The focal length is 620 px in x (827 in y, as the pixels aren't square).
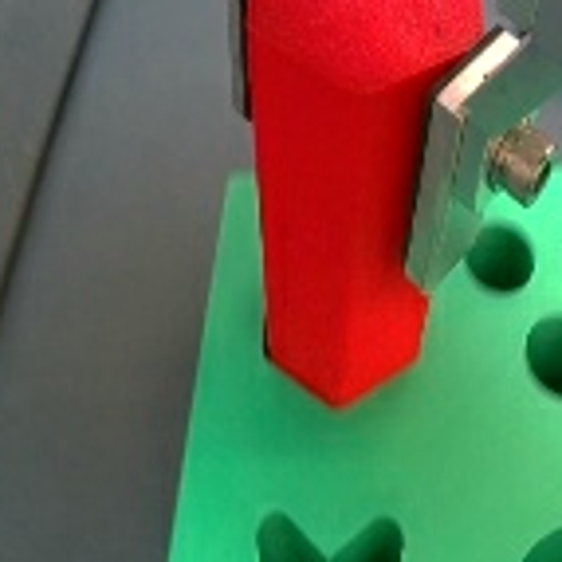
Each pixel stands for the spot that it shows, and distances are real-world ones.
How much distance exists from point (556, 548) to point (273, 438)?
8.0 cm

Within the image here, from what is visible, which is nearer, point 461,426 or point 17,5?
point 461,426

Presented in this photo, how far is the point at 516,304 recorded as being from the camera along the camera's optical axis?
18.5 centimetres

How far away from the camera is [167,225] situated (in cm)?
28.3

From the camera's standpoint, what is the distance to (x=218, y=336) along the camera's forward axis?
195 millimetres

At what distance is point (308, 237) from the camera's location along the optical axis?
136 mm

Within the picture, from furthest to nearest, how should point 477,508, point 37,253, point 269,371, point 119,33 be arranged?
point 119,33 > point 37,253 > point 269,371 > point 477,508

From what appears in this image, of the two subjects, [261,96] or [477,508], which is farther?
[477,508]

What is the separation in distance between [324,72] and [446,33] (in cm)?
2.5

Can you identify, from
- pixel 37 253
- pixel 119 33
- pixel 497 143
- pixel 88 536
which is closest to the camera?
pixel 497 143

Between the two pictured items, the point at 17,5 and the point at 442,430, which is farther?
the point at 17,5

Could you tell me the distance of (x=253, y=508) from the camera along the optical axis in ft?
0.551

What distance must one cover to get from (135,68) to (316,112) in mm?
245

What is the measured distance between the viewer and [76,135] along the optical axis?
318 mm

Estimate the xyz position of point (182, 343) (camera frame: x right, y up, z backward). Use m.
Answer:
(-0.040, -0.019, -0.253)

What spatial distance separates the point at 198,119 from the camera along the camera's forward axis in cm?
31.2

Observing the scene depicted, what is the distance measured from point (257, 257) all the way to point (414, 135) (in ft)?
0.315

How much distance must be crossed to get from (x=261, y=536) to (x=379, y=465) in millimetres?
35

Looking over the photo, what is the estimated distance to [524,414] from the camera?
6.65 inches

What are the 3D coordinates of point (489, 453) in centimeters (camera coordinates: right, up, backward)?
(5.7, -3.5, -16.5)

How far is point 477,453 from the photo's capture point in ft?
0.544

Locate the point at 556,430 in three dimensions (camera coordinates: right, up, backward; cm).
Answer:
(7.6, -3.1, -16.5)

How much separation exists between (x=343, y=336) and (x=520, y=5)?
0.068 m
